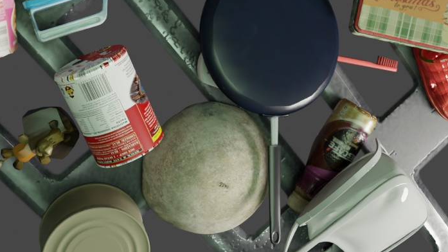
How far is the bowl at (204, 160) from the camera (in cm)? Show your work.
Opposite edges: (204, 101), (204, 234)
Actual size ≈ 16.9 cm
Size in pixels = 234 - 101 = 133 px
Focal length ≈ 590 px
Depth = focal length * actual size / size in pixels = 590 * 16.9 / 133 = 75.0 cm
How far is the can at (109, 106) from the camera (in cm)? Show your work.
Opposite edges: (86, 54), (134, 160)
Actual size ≈ 13.5 cm
Size in pixels = sqrt((134 - 86)^2 + (160 - 54)^2) = 116 px
Depth = focal length * actual size / size in pixels = 590 * 13.5 / 116 = 68.7 cm
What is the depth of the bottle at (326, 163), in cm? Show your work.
Opposite edges: (361, 107), (294, 211)
Actual size ≈ 16.9 cm
Size in pixels = sqrt((361 - 294)^2 + (211 - 107)^2) = 124 px
Depth = focal length * actual size / size in pixels = 590 * 16.9 / 124 = 80.4 cm
